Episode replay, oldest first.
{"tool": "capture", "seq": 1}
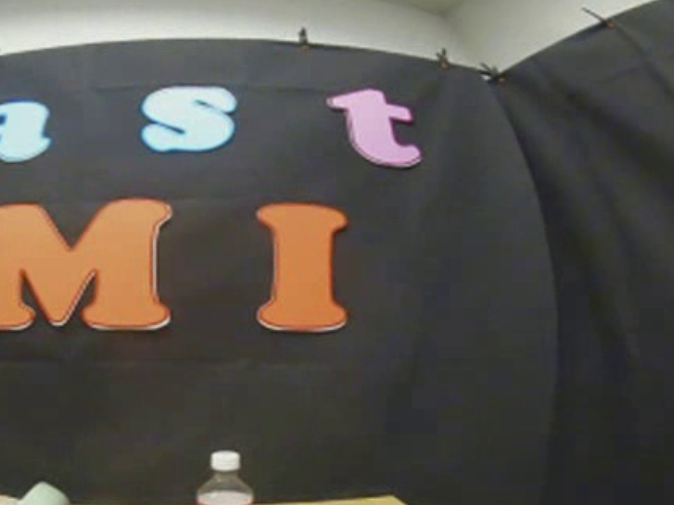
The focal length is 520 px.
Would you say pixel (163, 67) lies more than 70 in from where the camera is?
No
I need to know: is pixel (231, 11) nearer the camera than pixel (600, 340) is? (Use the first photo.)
No
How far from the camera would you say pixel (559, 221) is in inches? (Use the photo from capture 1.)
39.9
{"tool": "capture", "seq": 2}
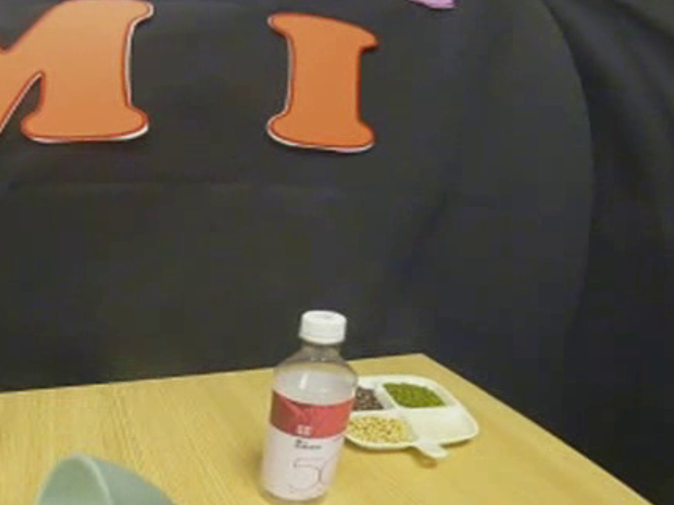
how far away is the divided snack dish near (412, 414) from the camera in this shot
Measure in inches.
19.8
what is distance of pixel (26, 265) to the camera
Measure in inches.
19.5
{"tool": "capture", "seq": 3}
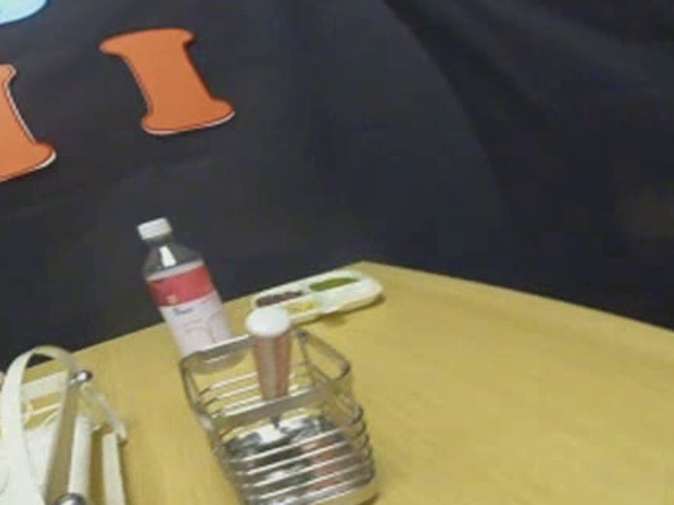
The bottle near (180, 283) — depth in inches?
17.9
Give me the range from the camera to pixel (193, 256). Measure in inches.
18.4
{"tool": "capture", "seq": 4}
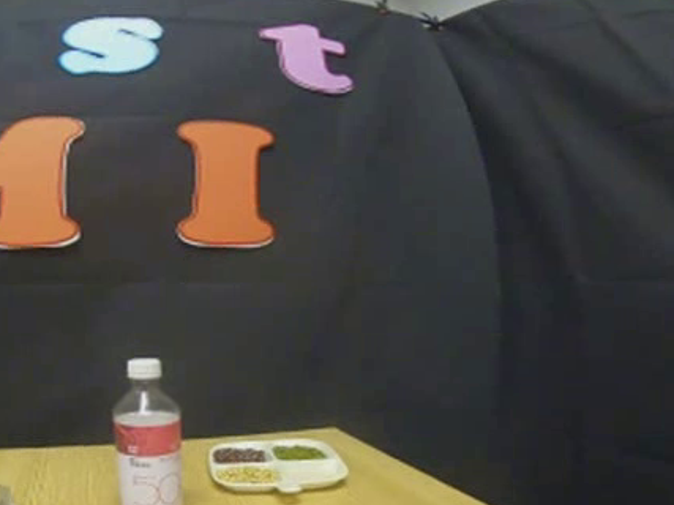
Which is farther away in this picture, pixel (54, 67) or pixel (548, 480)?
pixel (548, 480)
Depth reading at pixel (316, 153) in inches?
33.5
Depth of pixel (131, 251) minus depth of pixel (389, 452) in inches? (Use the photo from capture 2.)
3.8
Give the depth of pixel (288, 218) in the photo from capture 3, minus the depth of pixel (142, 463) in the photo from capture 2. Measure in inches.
17.8
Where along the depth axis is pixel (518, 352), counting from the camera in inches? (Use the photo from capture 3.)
15.3
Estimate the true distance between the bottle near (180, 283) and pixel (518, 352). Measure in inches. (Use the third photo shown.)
11.8
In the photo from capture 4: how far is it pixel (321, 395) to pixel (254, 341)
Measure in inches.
5.7
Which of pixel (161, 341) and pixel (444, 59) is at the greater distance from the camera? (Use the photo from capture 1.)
pixel (444, 59)
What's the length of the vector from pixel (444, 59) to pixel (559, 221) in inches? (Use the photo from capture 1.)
18.4
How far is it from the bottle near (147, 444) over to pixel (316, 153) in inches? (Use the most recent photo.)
24.3
